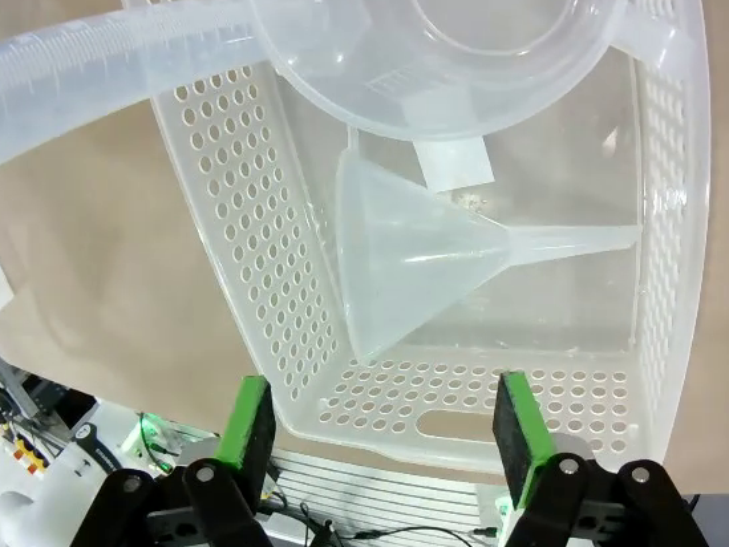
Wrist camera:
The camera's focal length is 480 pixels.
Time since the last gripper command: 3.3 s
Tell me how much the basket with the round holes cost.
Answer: I can't tell from the photo how much the basket cost.
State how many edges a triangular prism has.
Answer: A triangular prism has nine edges.
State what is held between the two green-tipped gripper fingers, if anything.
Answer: The gripper isn't holding anything between its fingers.
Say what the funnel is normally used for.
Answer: pouring liquids into narrow openings
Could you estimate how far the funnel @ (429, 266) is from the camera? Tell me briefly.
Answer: Depth: 0.274 meters.
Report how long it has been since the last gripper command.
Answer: It has been 3.3 s since the last gripper command.
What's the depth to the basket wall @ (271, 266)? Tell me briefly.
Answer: Depth: 0.258 meters.
